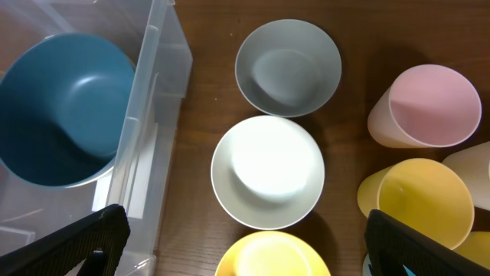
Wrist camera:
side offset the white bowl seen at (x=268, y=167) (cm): right: 3
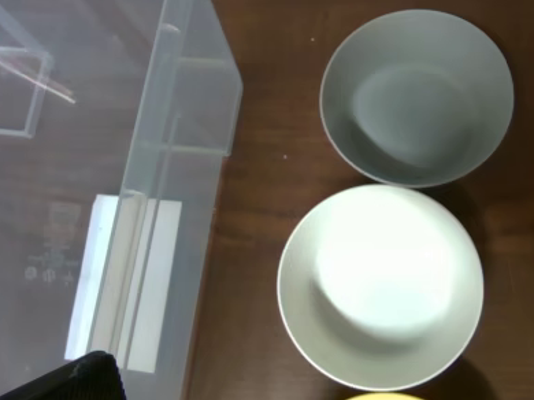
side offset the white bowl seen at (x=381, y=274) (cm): right: 4
